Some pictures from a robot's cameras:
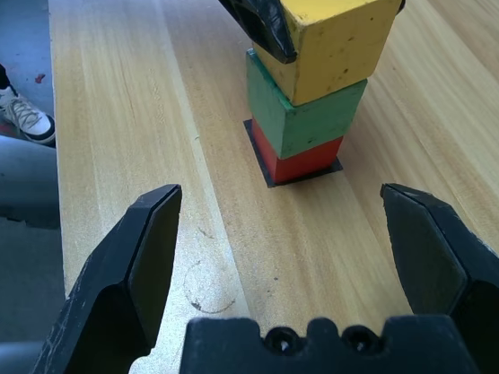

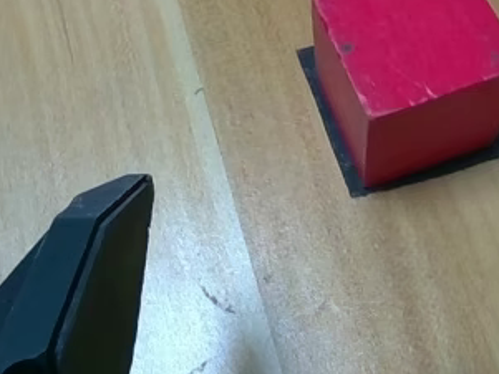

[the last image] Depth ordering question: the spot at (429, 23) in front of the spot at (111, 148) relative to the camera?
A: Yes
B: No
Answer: A
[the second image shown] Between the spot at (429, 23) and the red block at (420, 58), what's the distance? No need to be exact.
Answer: 1 centimeter
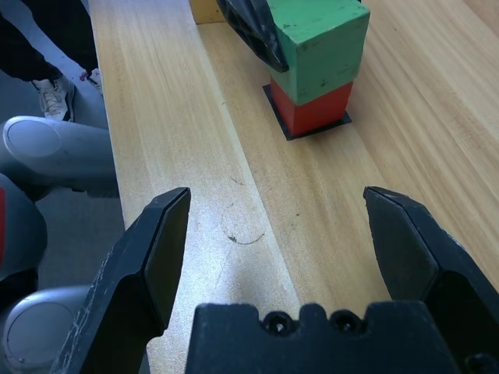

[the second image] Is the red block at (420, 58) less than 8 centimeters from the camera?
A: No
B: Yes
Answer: A
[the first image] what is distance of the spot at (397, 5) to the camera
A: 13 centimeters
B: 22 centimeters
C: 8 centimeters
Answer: A
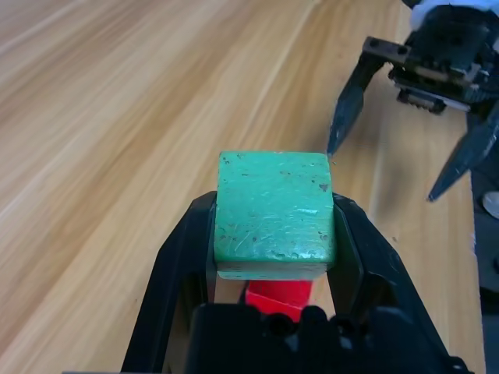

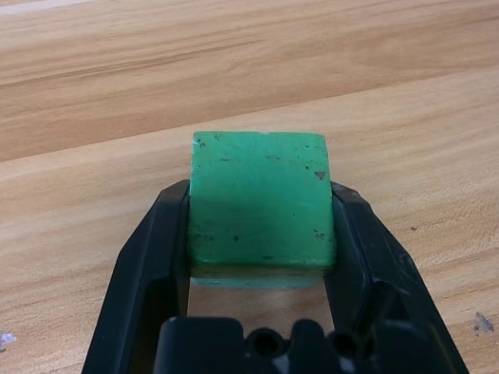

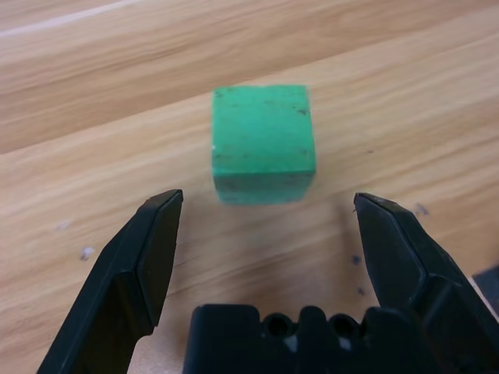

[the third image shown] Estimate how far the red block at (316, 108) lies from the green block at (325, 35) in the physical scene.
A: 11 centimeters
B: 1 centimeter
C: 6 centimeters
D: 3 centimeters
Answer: C
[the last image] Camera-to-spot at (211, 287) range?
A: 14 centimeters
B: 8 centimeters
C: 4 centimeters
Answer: A
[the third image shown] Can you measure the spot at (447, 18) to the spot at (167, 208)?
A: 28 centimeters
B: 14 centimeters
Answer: A
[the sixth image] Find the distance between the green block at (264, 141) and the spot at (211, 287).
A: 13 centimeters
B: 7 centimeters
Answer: B
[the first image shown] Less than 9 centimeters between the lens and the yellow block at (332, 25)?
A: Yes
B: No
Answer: B
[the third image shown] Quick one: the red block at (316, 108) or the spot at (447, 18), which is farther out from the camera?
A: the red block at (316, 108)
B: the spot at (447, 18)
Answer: B
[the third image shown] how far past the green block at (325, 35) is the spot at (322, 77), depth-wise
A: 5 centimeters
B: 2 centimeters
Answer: B
